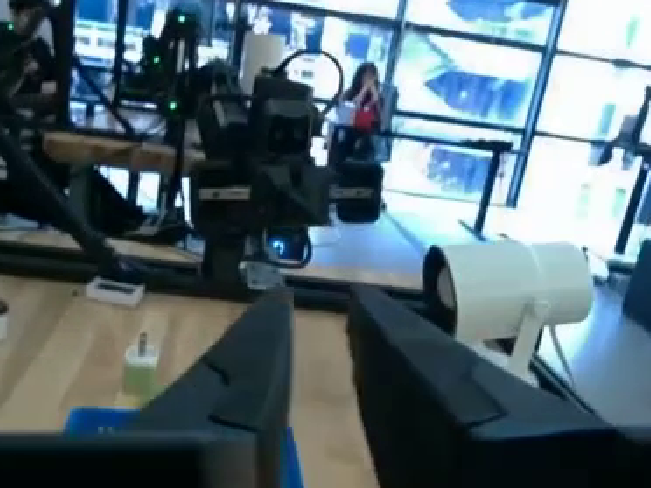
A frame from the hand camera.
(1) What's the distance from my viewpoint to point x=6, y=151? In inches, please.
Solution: 25.7 inches
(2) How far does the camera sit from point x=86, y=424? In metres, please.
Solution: 0.378 metres
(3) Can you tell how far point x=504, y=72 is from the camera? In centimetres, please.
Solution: 430.9 centimetres
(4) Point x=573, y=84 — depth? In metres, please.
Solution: 4.322 metres
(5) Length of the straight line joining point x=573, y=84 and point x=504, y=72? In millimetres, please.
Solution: 507 millimetres
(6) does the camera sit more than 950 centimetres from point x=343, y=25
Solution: no
